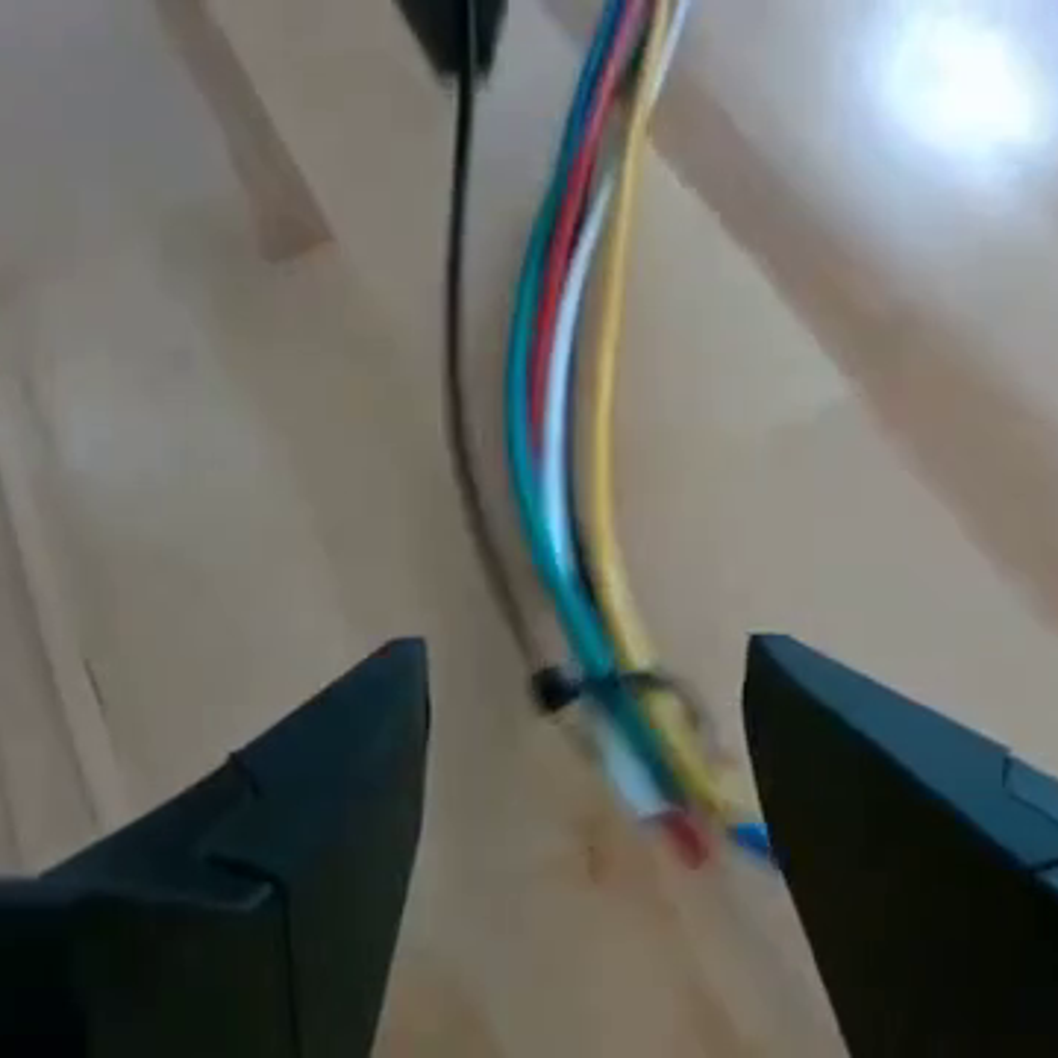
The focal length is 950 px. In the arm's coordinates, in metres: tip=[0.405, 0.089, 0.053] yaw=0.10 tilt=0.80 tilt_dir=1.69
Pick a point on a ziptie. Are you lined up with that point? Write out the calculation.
Ziptie: pixel (586, 697)
Going straight down, the gripper lands at: (603, 800)
Offset right in the picture: about -0.003 m
Offset up in the picture: about 0.020 m
Picture right, in the arm's axes = (cos(yaw), sin(yaw)) = (cos(0.10), sin(0.10)) = (0.995, 0.100)
Picture up, in the arm's axes = (-sin(yaw), cos(yaw)) = (-0.100, 0.995)
Move = offset right * picture right + offset up * picture up = -0.003 * (0.995, 0.100) + 0.020 * (-0.100, 0.995) = (-0.005, 0.020) m
New position = tip + move = (0.405, 0.089) + (-0.005, 0.020) = (0.400, 0.109) m
Length of the move = sqrt((-0.005)^2 + 0.020^2) = 0.021 m
Lined up (within 0.02 m)? 0.021 >= 0.02, so no
